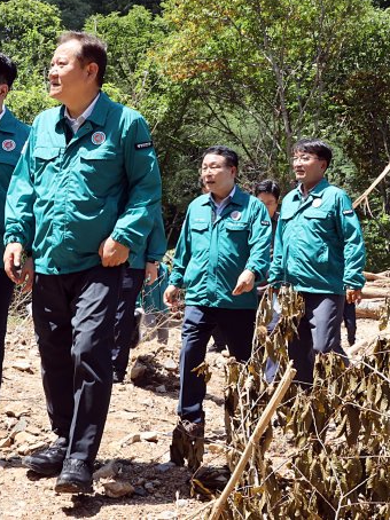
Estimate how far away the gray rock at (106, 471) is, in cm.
358.4
